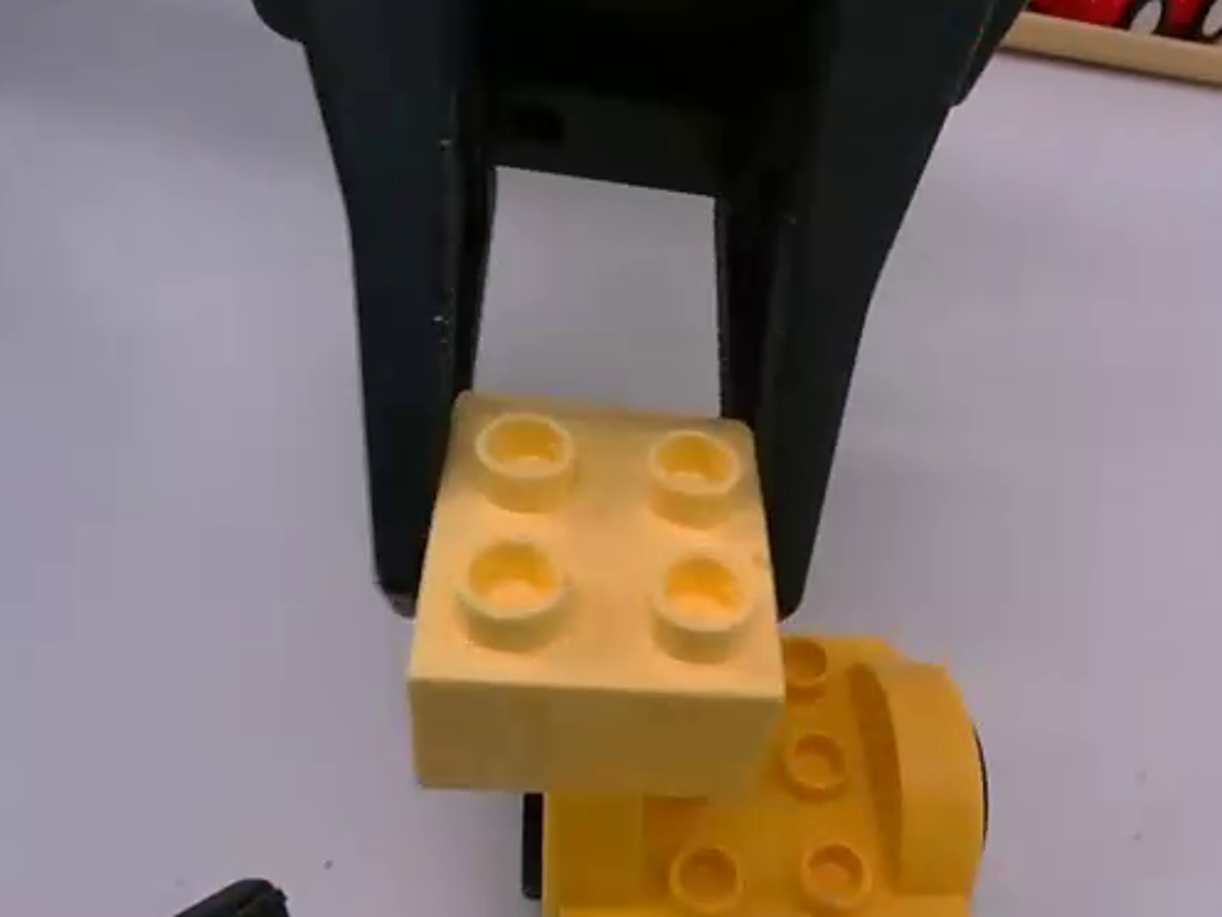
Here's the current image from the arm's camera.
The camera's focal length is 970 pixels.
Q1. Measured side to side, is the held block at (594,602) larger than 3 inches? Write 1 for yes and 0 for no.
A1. 0

